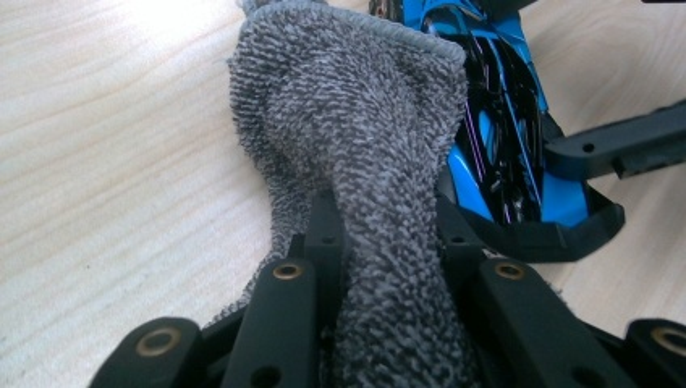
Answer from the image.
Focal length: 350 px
**Question:** How much distance separates the camera from the spot at x=16, y=73 in meters?
**Answer:** The picture puts the spot at x=16, y=73 at a depth of 0.129 metres.

**Question:** What's the range from the camera to the spot at x=222, y=306 in meters?
**Answer:** From the look of it, the spot at x=222, y=306 is 0.113 metres from the camera.

**Question:** How far off is the spot at x=298, y=78 from the spot at x=298, y=217 in meters?
**Answer:** The vector from the spot at x=298, y=217 to the spot at x=298, y=78 has a length of 0.040 metres.

